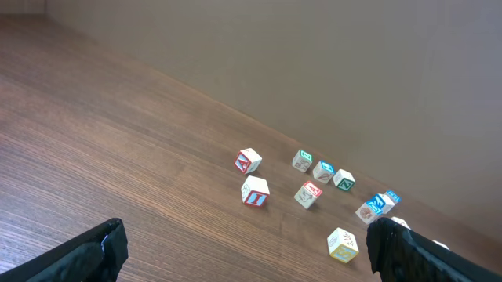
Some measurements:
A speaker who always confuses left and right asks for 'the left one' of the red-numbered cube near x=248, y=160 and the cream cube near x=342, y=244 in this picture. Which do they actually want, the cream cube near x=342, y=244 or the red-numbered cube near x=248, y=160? the cream cube
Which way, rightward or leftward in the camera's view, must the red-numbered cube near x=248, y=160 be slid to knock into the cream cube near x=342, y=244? rightward
